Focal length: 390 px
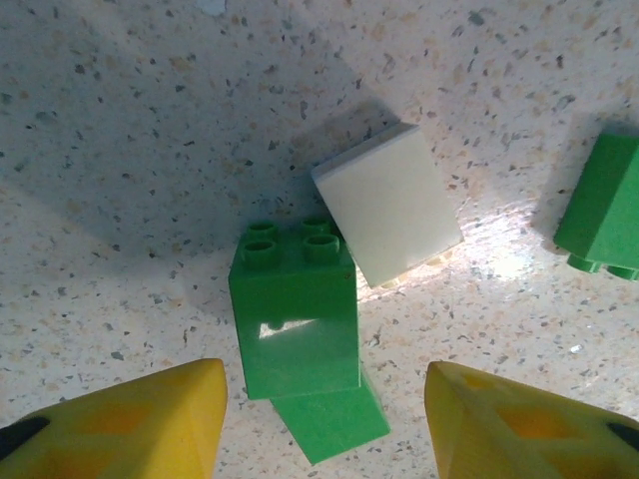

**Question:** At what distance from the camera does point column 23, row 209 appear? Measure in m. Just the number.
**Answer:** 0.11

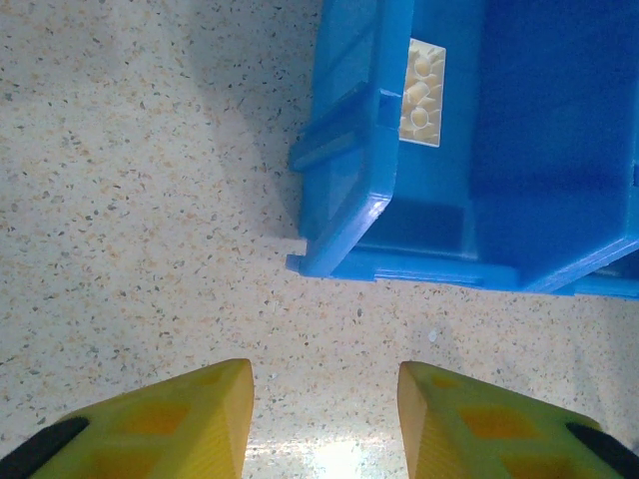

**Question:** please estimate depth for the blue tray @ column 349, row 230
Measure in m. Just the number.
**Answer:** 0.16

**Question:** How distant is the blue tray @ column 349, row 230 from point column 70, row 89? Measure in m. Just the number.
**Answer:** 0.16

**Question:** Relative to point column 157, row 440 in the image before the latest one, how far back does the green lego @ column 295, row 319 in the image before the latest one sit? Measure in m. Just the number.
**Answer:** 0.04

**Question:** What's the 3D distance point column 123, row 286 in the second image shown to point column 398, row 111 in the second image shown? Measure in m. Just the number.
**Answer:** 0.17

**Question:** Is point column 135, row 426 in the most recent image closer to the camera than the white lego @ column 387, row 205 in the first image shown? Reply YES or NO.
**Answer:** YES.

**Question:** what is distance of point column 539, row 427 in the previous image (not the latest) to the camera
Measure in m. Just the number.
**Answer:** 0.07

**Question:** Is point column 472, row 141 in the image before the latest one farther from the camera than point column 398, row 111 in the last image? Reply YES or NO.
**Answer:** NO.

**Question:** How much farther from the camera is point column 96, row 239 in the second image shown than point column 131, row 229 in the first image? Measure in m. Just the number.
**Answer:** 0.08

